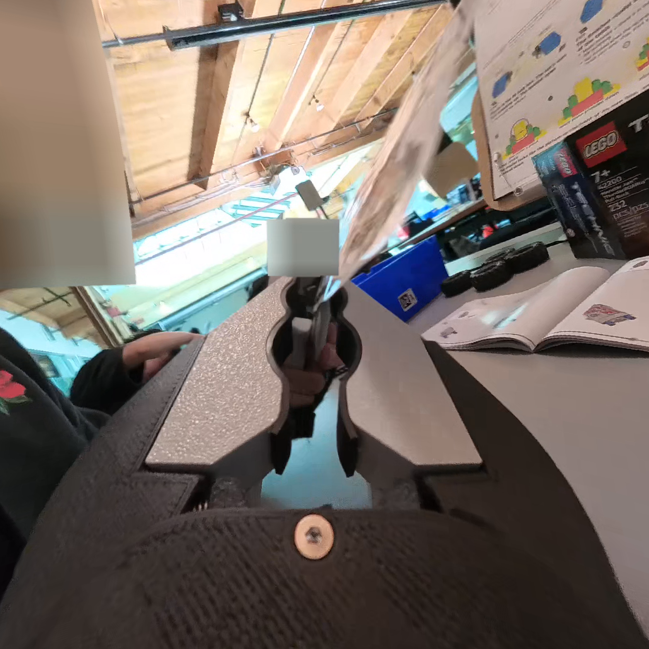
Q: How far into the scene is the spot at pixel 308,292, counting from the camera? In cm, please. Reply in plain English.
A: In camera coordinates, the spot at pixel 308,292 has a depth of 13.7 centimeters.
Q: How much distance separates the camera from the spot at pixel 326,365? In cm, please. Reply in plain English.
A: Seen from the camera, the spot at pixel 326,365 lies at a depth of 26.2 centimeters.
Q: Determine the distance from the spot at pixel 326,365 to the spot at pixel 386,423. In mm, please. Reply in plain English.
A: The spot at pixel 386,423 lies at a distance from the spot at pixel 326,365 of about 190 millimeters.
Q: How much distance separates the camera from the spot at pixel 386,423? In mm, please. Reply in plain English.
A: The spot at pixel 386,423 appears at a camera distance of 73 millimeters.
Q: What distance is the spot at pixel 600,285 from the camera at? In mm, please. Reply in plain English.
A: From the lens, the spot at pixel 600,285 is about 317 millimeters away.
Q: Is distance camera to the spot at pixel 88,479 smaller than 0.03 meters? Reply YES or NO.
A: NO
